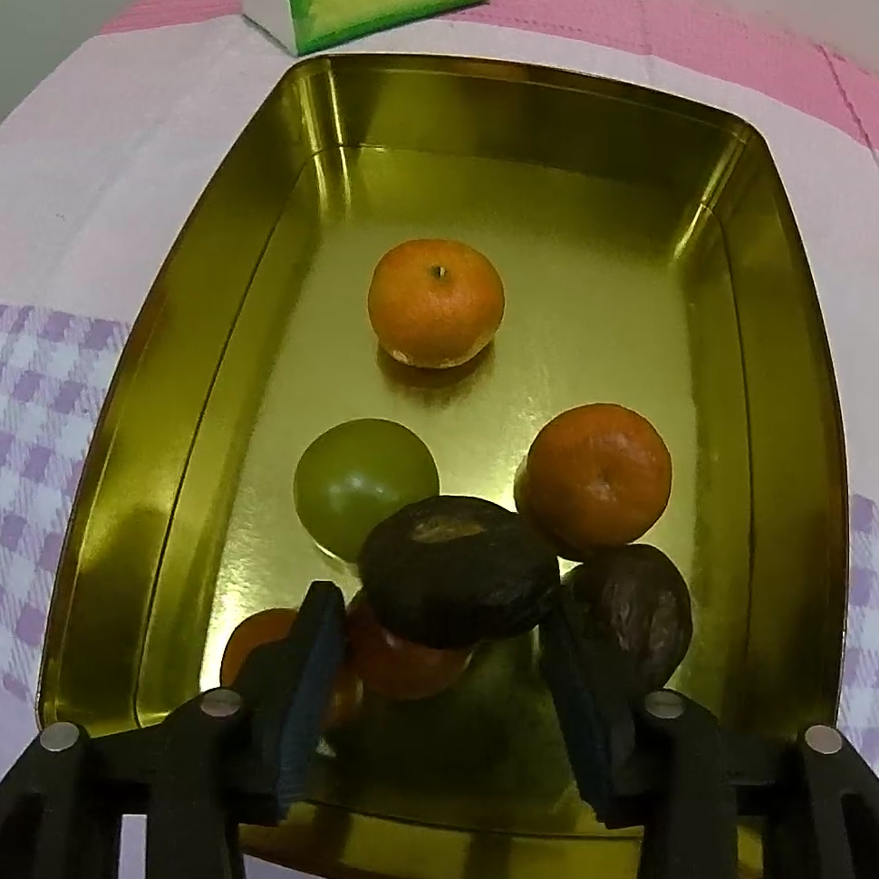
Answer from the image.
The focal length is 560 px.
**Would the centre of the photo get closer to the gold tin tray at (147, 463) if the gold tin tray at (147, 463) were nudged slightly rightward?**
yes

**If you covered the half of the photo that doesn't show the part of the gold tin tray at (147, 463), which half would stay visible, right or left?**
left

